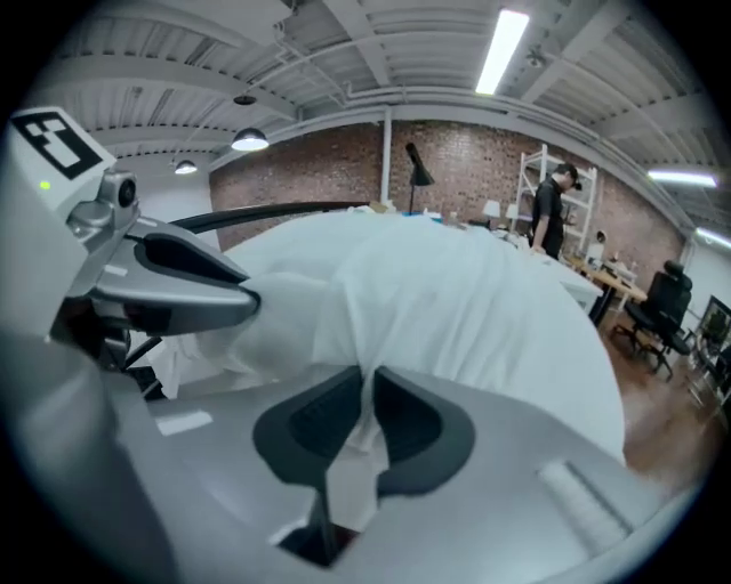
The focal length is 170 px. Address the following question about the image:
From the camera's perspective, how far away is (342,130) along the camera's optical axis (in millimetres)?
2430

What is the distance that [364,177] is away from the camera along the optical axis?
105.98 inches

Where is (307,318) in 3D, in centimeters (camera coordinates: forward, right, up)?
(12.1, -4.3, -2.5)

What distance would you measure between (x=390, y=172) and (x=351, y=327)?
309.1 cm

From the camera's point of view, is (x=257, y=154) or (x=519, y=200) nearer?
(x=519, y=200)

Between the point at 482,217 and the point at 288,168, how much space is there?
381.4 cm

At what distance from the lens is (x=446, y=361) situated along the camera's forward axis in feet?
0.327

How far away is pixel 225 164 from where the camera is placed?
11.466ft

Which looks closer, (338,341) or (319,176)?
(338,341)

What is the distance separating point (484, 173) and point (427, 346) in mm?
3142

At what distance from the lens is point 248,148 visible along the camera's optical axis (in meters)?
1.841

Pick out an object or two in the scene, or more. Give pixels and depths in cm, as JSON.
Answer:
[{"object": "cloth", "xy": [456, 297], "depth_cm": 10.9}]

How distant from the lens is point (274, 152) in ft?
9.711

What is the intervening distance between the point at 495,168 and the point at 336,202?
2.468 meters

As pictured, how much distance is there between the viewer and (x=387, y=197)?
271.6cm

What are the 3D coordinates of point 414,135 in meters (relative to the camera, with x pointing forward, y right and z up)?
(2.158, 0.739, 2.359)

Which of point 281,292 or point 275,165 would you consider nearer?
point 281,292

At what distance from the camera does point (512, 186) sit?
6.442ft
